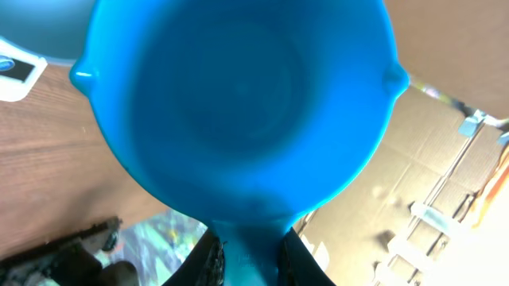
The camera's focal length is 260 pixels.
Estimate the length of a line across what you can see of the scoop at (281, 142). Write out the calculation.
Real size ≈ 8.2 cm
Edge pixels: (107, 142), (378, 142)
Size in the image = 378 − 107 = 271 px
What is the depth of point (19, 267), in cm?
39.1
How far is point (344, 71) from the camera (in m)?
0.093
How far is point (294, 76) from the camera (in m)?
0.110
